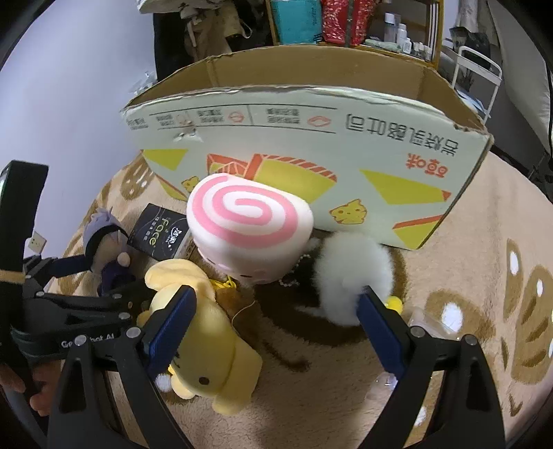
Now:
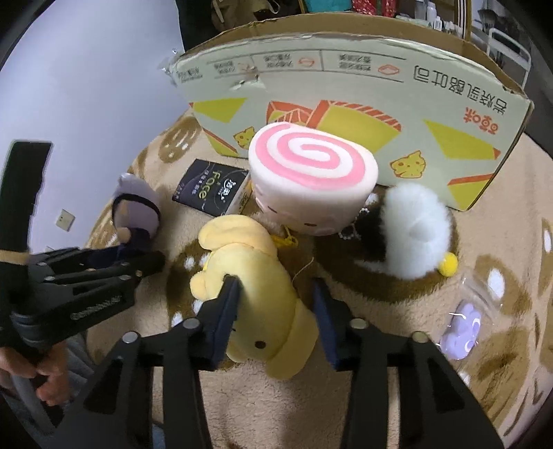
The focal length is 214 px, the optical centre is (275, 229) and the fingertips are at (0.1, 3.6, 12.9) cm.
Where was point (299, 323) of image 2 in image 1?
[240, 362]
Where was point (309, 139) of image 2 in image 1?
[244, 193]
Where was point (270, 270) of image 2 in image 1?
[207, 310]
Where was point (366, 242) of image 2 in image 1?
[306, 288]
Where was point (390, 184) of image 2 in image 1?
[332, 229]
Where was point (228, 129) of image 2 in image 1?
[176, 175]
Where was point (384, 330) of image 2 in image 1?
[326, 371]
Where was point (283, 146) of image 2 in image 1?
[218, 201]
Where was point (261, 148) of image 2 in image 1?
[197, 203]
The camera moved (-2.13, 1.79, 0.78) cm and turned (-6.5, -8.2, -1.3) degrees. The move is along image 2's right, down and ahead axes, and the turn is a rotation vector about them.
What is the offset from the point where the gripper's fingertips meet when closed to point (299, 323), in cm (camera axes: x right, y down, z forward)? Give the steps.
Same point in image 1: (240, 362)
Lens distortion: too large to triangulate
Depth: about 11.0 cm
Right of the camera: about 1.3 cm
Down from the camera: about 5.2 cm
From the fingertips = (right, down, depth) - fingertips = (1.3, 5.2, 11.0) - (0.1, 3.6, 12.9) = (1.2, 1.6, -1.9) cm
Between the fingers? maybe
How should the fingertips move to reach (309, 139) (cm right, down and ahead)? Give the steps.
Same point in image 1: (244, 193)
Lens distortion: too large to triangulate
Depth: about 12.3 cm
Right of the camera: about 2.1 cm
Down from the camera: about -5.6 cm
From the fingertips = (right, down, depth) - fingertips = (2.1, -5.6, 12.3) - (0.1, 3.6, 12.9) = (2.0, -9.2, -0.6) cm
Between the fingers? no
